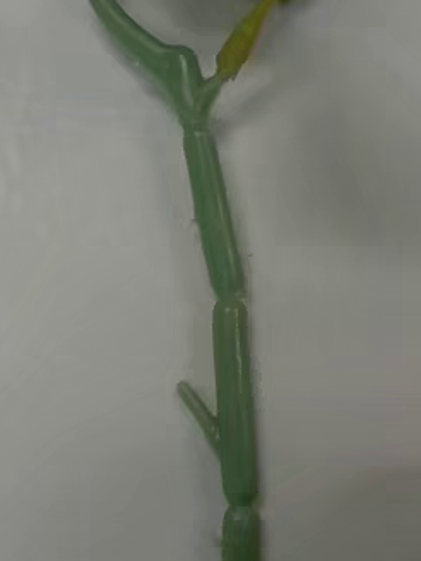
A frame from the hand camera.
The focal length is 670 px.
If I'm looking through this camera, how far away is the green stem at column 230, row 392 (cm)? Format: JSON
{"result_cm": 11.1}

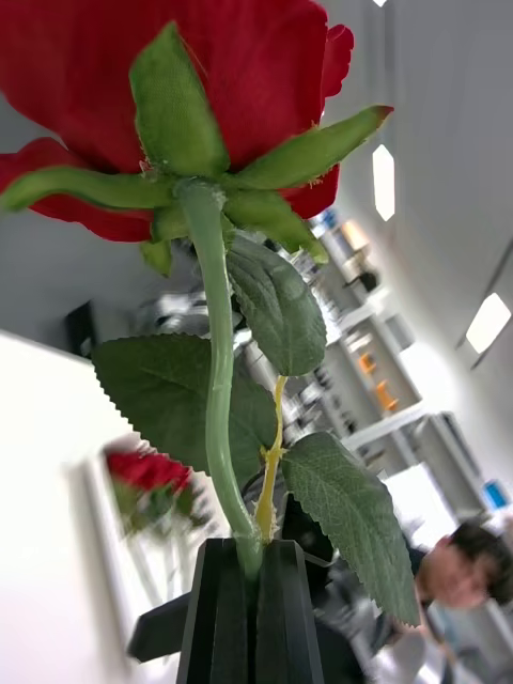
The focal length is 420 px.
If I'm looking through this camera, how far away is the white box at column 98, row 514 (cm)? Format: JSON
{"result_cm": 62.7}

